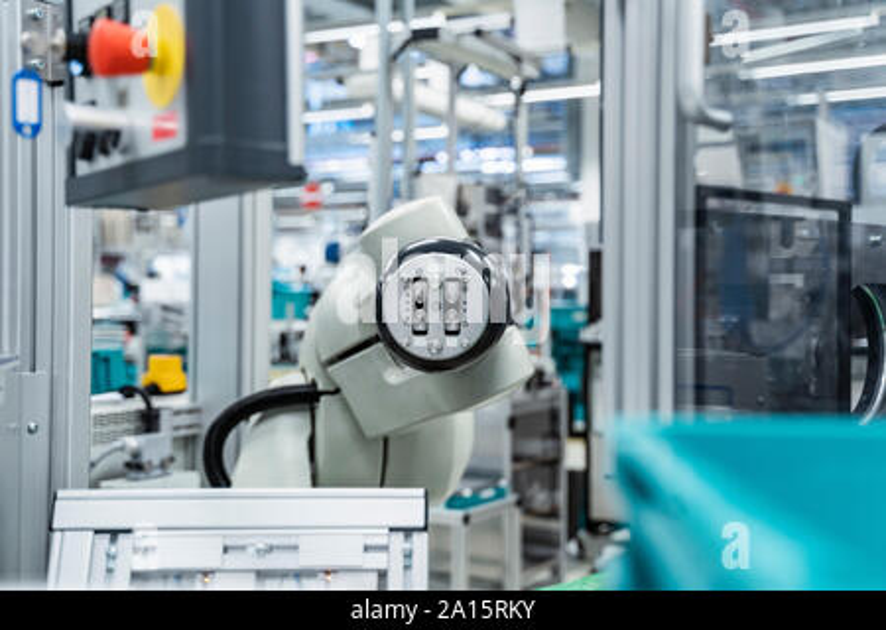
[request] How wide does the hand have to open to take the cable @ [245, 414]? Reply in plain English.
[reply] Looks like 0.03 meters.
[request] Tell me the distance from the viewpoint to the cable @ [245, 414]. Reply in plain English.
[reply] 1.98 meters or so.
